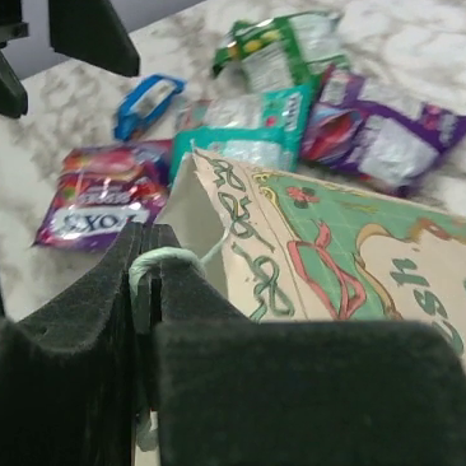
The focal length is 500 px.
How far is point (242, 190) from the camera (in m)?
0.23
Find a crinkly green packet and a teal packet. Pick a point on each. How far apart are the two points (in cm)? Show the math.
Crinkly green packet: at (282, 52), depth ≈ 55.3 cm
Teal packet: at (259, 127), depth ≈ 51.3 cm
Difference across the image ≈ 9.2 cm
Depth difference = 55.3 - 51.3 = 4.0 cm
Straight-line distance = √(difference across the image² + depth difference²) = √(9.2² + 4.0²) = 10.0 cm
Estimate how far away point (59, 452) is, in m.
0.04
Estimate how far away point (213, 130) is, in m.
0.53
